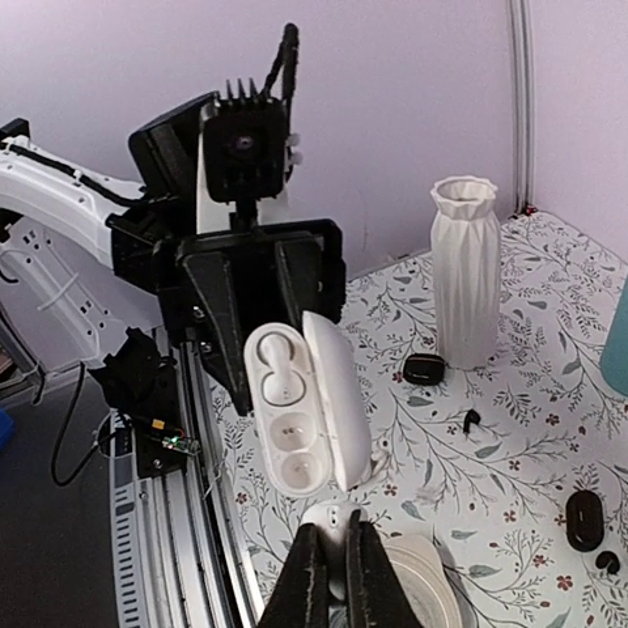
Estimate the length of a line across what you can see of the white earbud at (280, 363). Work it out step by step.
True size ≈ 2.6 cm
Edge pixels: (278, 334), (284, 405)
Size in pixels = √((284 - 278)² + (405 - 334)²) = 71 px
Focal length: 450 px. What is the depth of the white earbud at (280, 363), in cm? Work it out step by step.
Distance = focal length · true size / size in pixels = 450 · 2.6 / 71 = 16.5 cm
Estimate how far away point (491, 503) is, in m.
0.420
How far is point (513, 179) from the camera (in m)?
0.844
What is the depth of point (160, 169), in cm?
26.7
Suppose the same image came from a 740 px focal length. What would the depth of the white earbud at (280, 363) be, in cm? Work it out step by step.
Distance = focal length · true size / size in pixels = 740 · 2.6 / 71 = 27.1 cm
